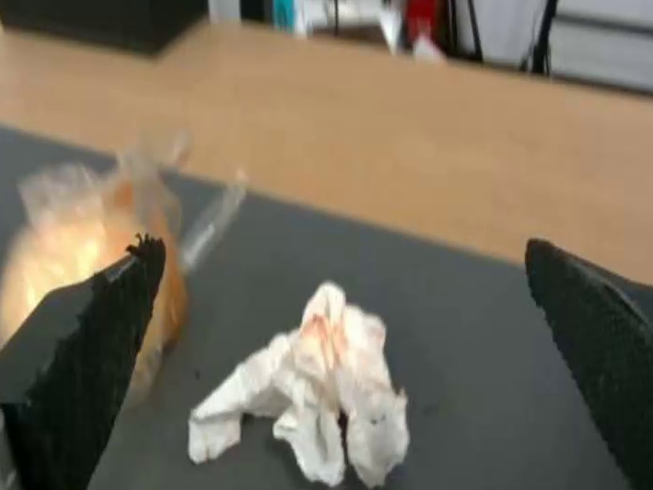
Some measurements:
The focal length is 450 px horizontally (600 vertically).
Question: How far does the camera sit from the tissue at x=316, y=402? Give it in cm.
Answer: 18.8 centimeters

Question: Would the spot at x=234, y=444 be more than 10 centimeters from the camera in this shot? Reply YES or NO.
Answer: YES

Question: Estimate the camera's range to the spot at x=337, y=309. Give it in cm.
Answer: 20.7 centimeters

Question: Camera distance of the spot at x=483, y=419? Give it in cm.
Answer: 21.0 centimeters

